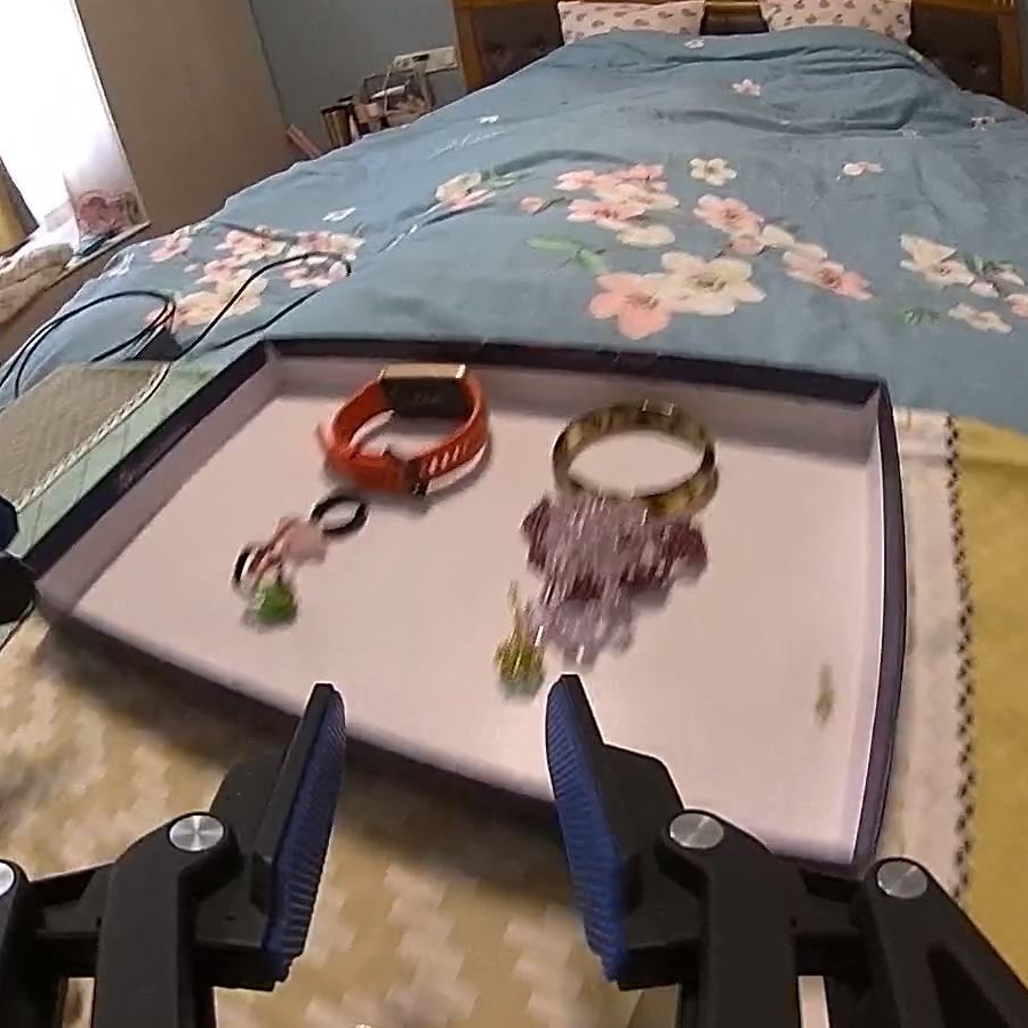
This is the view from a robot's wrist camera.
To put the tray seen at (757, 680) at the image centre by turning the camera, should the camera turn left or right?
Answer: right
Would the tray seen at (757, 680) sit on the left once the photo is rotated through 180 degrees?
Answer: yes
